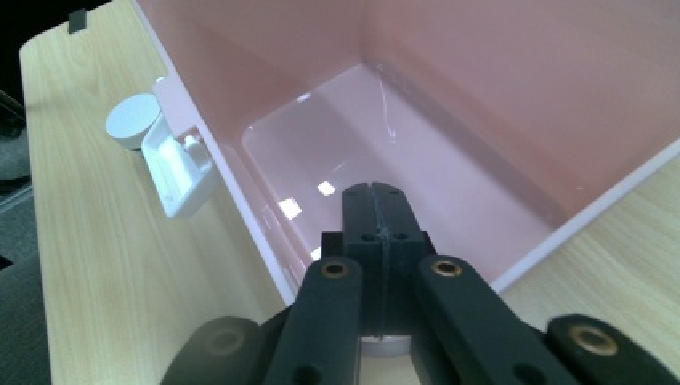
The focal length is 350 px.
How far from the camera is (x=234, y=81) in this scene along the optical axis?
24.5 centimetres

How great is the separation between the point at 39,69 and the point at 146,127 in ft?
0.906

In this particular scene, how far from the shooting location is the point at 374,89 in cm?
27.9

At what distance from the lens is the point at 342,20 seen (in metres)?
0.259

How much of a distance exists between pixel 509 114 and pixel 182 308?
24.0 cm

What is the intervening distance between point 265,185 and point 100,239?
13.0 cm

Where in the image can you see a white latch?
(180,172)

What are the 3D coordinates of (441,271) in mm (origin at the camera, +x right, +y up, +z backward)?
(21, -16, -71)

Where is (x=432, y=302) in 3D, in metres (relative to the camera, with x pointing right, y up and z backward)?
(0.017, -0.020, -0.064)

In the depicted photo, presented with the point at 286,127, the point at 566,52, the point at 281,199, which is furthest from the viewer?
the point at 286,127

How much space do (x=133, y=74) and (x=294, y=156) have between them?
219 millimetres

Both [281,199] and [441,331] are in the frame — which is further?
[281,199]

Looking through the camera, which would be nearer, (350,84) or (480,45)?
(480,45)

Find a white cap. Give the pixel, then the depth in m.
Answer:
[132,121], 0.233 m

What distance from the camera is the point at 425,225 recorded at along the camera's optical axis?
217 mm

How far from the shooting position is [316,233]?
0.742 ft

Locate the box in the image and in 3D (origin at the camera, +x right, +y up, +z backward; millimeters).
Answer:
(497, 72), at (96, 72, -211)

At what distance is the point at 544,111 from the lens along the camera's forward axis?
19.7cm

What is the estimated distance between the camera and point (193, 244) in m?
0.241

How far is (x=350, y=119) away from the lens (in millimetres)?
268
